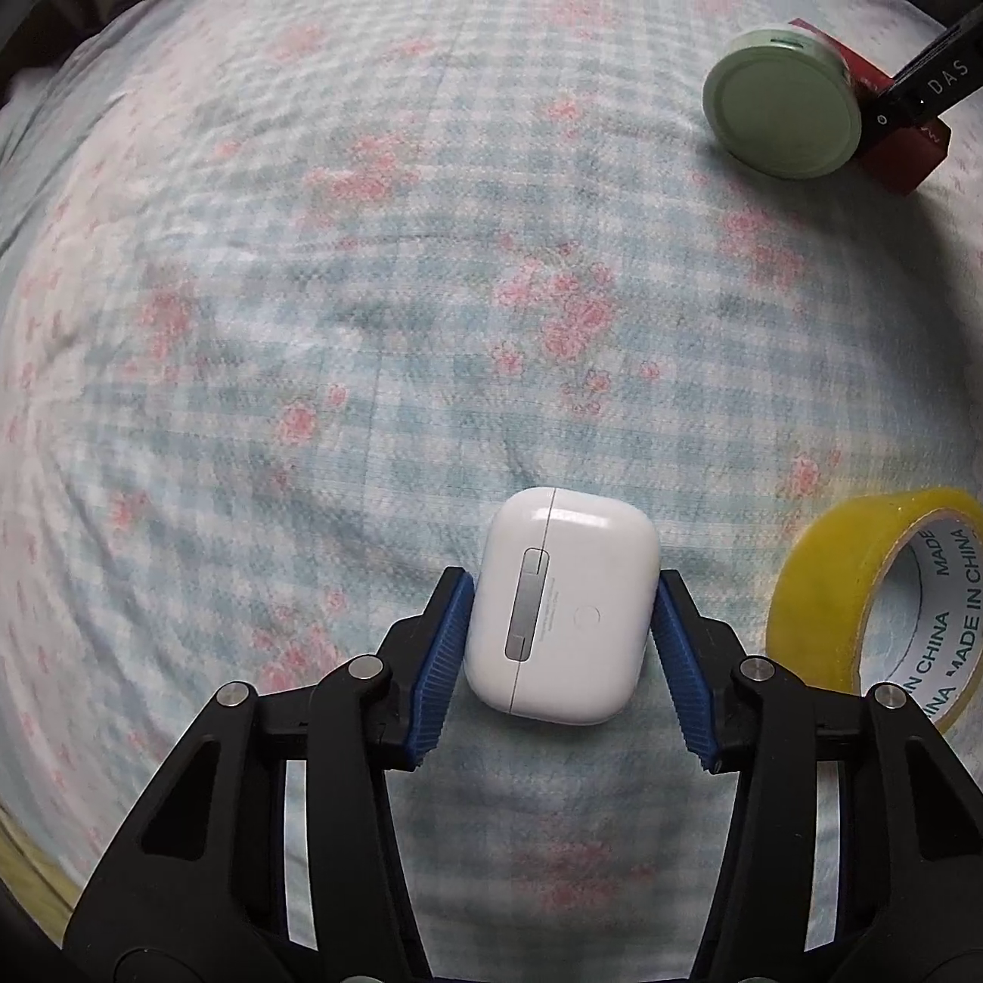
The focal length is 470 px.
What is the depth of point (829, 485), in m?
0.148
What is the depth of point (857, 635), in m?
0.104
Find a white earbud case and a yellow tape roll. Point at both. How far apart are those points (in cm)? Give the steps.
White earbud case: at (564, 595), depth ≈ 10.1 cm
Yellow tape roll: at (841, 558), depth ≈ 12.0 cm
Difference across the image ≈ 8.4 cm
Depth difference = 12.0 − 10.1 = 1.9 cm
Distance = √(difference across the image² + depth difference²) = √(8.4² + 1.9²) = 8.6 cm
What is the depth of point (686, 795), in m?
0.130
